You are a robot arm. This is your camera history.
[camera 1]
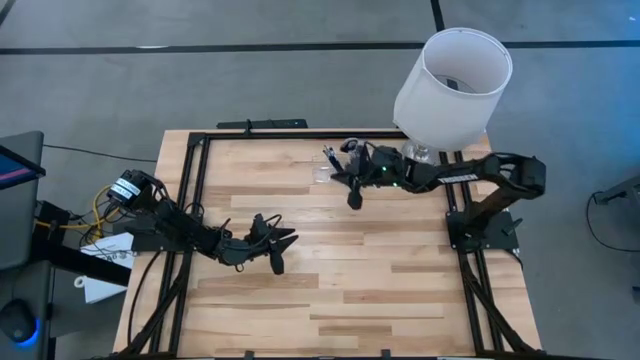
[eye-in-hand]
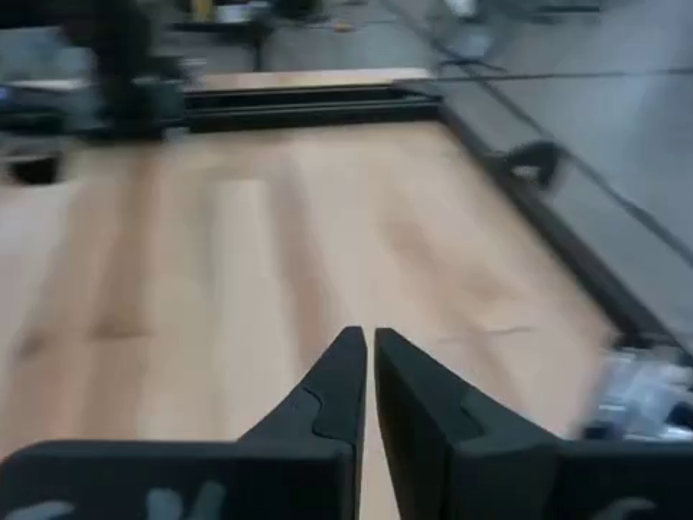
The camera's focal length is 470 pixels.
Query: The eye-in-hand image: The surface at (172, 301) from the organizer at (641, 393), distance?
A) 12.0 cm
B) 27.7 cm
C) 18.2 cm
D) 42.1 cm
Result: B
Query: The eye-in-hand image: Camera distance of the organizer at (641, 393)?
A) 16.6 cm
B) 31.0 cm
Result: A
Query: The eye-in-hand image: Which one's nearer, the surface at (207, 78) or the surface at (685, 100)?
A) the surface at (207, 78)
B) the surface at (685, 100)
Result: A
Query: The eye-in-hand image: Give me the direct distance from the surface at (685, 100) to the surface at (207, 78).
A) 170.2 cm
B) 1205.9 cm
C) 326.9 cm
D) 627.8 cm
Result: C
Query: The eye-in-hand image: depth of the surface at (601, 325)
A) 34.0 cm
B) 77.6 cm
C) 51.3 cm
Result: A
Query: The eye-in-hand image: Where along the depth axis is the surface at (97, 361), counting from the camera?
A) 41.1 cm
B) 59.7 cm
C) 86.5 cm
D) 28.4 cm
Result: D
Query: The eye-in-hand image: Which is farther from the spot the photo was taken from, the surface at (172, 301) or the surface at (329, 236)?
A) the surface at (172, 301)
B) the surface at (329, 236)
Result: B
